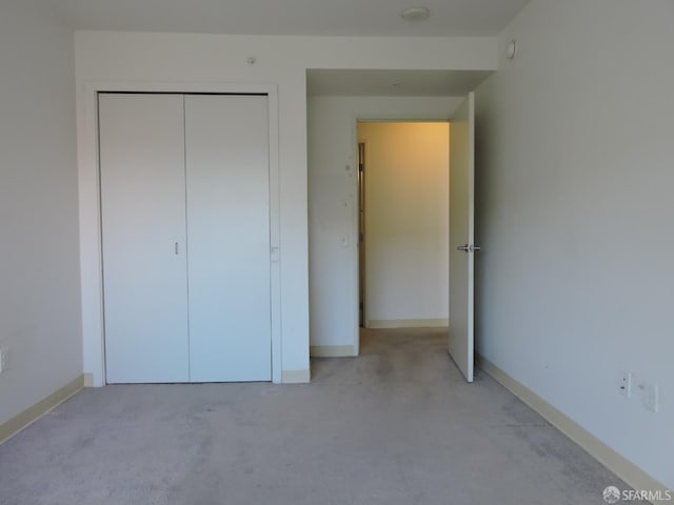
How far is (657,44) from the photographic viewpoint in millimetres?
1668

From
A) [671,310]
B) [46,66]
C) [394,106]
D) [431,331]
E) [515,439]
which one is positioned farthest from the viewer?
[431,331]

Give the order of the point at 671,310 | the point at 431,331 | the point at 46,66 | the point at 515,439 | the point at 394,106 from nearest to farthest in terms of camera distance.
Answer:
1. the point at 671,310
2. the point at 515,439
3. the point at 46,66
4. the point at 394,106
5. the point at 431,331

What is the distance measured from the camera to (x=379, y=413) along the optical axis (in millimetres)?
2594

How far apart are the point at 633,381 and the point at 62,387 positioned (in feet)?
10.6

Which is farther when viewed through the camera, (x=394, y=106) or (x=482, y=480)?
(x=394, y=106)

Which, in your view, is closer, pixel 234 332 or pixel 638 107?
pixel 638 107

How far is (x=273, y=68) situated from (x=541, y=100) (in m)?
1.80

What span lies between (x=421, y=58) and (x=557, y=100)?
1.11 metres

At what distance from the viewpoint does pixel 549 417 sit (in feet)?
8.04

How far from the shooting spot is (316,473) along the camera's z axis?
1941 mm

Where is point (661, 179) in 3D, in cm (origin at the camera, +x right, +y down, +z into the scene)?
(126, -28, 166)

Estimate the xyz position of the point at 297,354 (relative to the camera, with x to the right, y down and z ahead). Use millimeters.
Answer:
(-289, 745, 3137)

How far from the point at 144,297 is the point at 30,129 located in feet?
4.16

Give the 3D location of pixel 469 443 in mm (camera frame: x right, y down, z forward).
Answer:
(684, 989, 2215)

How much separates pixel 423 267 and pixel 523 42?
263 centimetres

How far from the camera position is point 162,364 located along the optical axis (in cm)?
313

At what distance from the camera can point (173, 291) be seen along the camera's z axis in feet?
10.2

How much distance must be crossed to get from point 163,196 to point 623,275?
2.82 m

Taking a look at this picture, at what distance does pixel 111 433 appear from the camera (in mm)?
2342

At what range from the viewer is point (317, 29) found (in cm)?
296

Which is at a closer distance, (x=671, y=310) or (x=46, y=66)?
(x=671, y=310)

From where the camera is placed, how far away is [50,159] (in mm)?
2691
